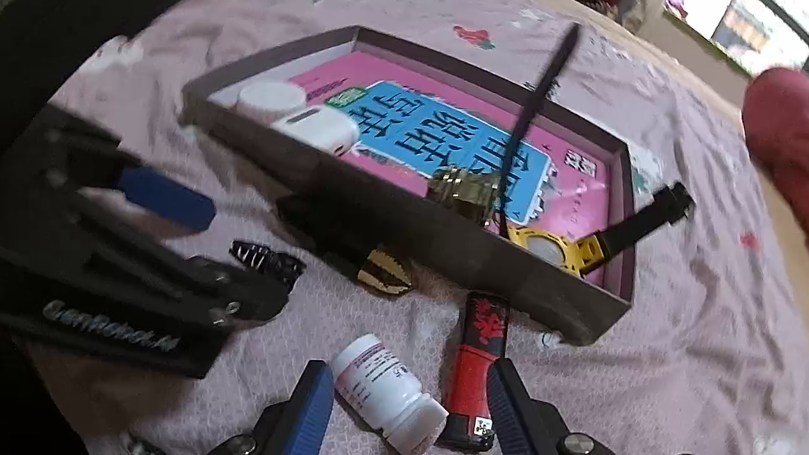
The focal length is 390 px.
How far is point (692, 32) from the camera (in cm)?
180.5
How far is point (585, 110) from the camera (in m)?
0.439
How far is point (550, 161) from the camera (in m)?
0.306
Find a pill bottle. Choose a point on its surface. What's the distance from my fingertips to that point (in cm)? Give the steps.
Where the fingertips would meet: pixel (416, 376), depth ≈ 12.9 cm
Pill bottle: pixel (376, 384), depth ≈ 14.0 cm
Ahead = object depth - fingertip depth = 14.0 - 12.9 = 1.1 cm
Right of the fingertips ≈ -1.5 cm
Down from the fingertips ≈ 0.7 cm
Distance = sqrt(ahead^2 + right^2 + down^2) = sqrt(1.1^2 + (-1.5)^2 + 0.7^2) = 2.0 cm
